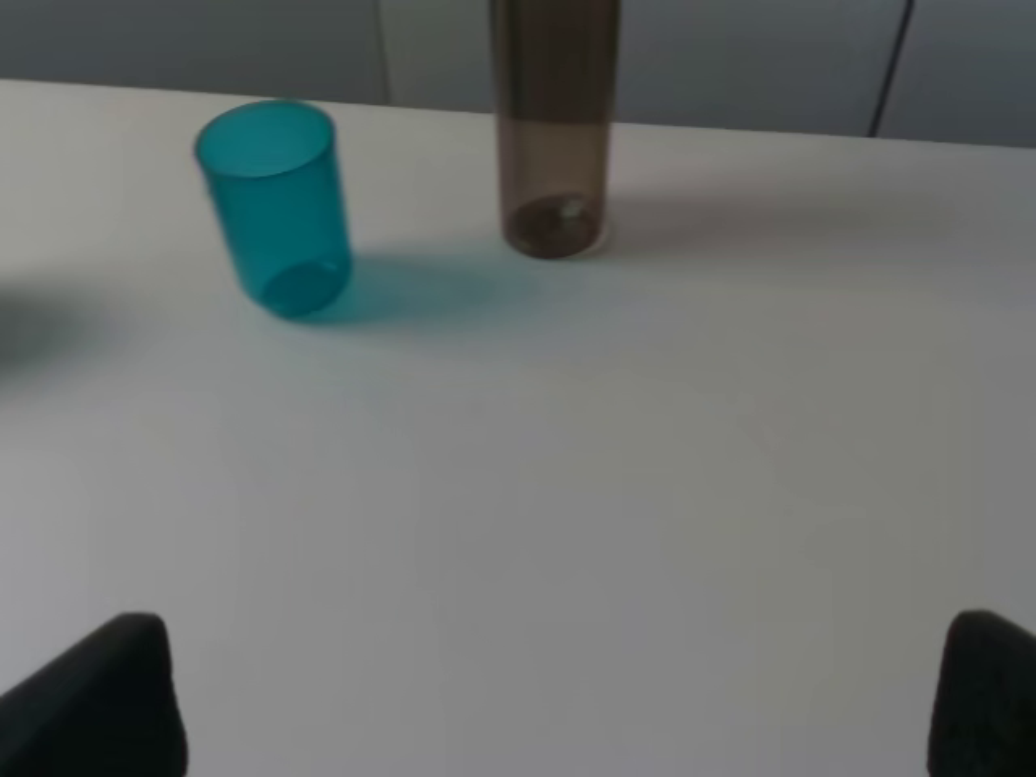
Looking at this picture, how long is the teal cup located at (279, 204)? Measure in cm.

Roughly 11.4 cm at its longest.

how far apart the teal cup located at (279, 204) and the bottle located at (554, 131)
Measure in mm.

~147 mm

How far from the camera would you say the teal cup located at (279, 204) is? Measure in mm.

Looks like 488 mm.

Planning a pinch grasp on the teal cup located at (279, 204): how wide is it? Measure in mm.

64 mm or so.

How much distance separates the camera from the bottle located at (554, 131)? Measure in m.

It's about 0.512 m away.

